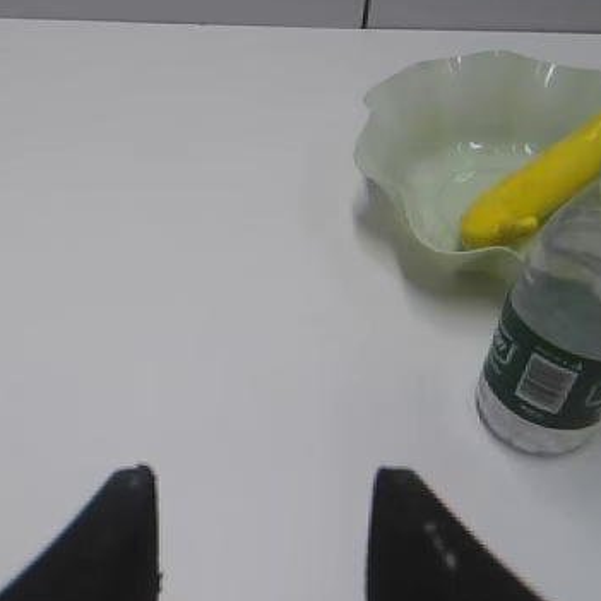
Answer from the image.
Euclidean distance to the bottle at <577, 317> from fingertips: 266 mm
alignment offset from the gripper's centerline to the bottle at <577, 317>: right: 133 mm, down: 54 mm
